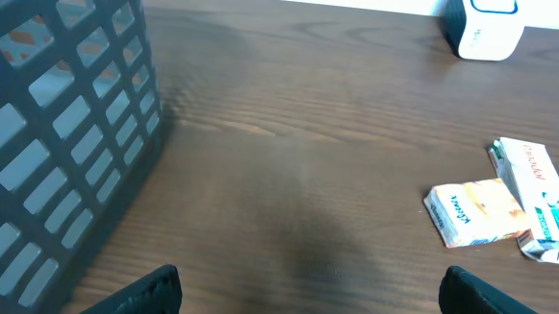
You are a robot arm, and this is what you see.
how far ahead along the gripper direction is the white box at 557,243 Answer: 13.6 centimeters
Is the white box at 557,243 located at the right of the gripper, in this picture? Reply YES or NO. Answer: YES
